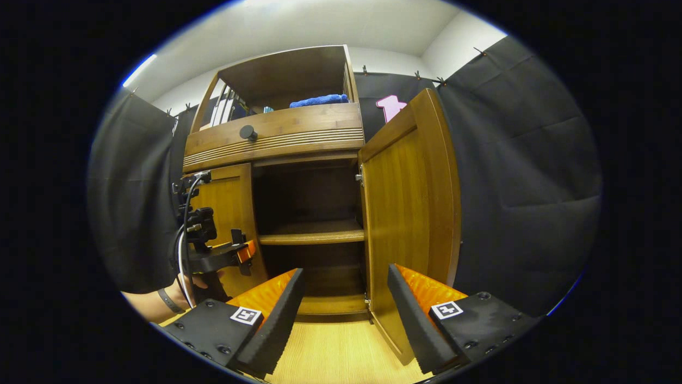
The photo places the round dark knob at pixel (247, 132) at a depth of 0.35 m.
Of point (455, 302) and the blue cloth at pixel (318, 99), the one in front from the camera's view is point (455, 302).
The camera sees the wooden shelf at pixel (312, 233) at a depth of 0.47 m.
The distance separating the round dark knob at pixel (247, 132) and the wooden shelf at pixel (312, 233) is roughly 0.35 m.
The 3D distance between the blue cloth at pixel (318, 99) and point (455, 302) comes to 0.54 m.
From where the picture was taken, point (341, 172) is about 0.75 m away.
